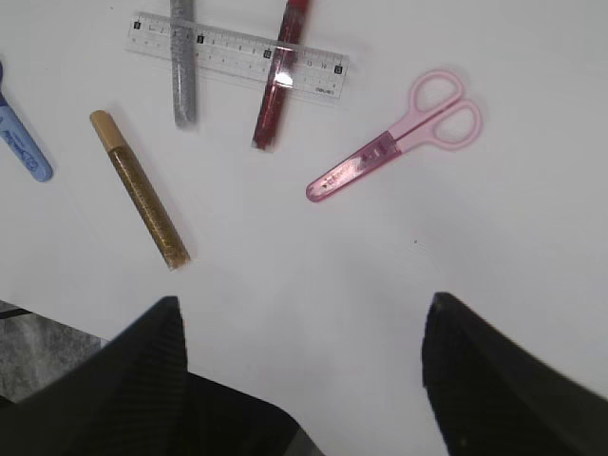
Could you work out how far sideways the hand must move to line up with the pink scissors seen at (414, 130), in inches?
3.1 to the right
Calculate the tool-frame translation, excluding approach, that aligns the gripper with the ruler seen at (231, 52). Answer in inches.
1.7 to the left, 1.5 up
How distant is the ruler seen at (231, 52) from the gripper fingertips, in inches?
9.7
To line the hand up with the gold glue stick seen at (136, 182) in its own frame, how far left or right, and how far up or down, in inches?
4.5 to the left, 1.9 down
